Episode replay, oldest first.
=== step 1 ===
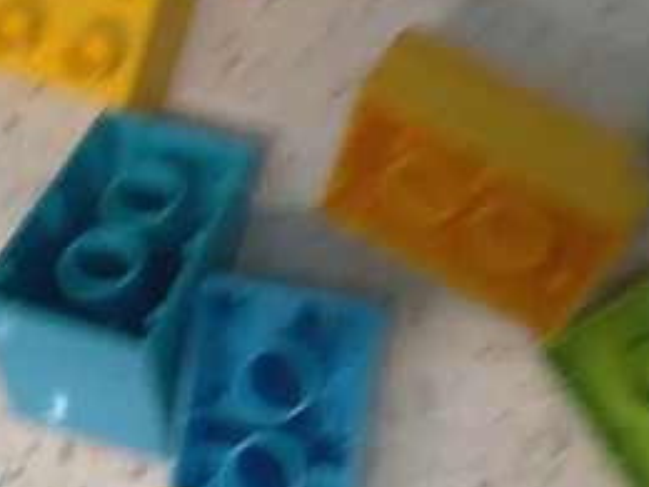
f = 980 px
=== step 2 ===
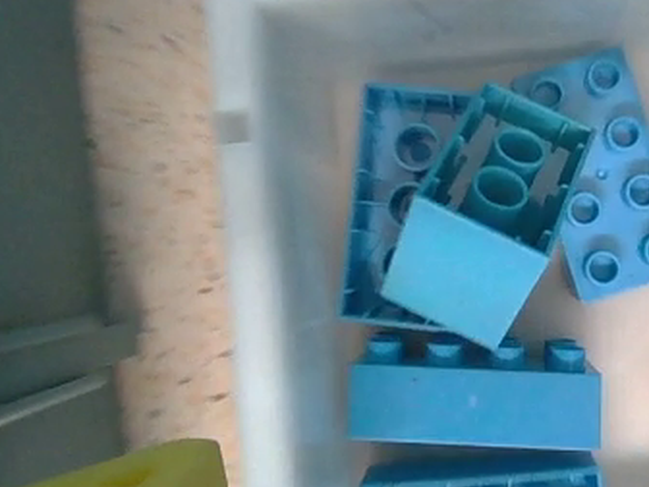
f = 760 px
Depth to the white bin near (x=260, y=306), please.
6.1in.
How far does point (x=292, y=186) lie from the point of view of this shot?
6.7in.
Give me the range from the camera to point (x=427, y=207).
6.3in.
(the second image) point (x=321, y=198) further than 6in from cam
Yes.
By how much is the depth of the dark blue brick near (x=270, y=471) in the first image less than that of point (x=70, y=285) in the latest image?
1.6in.
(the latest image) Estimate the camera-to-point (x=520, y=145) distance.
7.0in.
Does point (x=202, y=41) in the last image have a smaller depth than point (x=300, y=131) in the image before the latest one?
No.
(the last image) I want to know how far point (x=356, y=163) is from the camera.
7.8in.
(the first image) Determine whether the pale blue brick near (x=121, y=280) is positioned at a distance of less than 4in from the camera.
No.
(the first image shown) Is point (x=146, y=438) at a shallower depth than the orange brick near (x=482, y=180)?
No.
